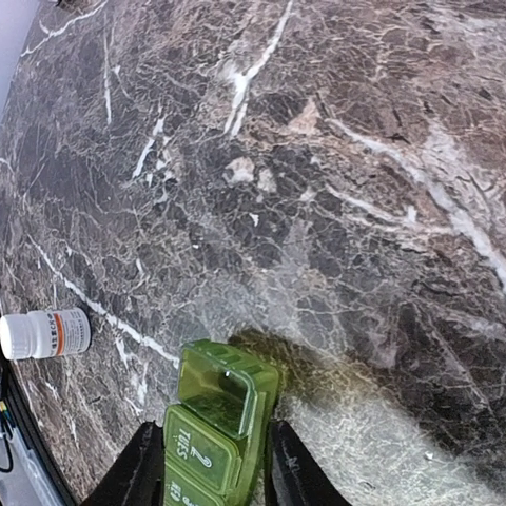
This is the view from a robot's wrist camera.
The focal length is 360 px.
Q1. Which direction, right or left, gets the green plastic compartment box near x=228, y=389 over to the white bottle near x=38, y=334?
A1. left

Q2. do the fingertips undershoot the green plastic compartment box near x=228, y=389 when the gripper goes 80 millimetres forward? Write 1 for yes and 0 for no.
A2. 0

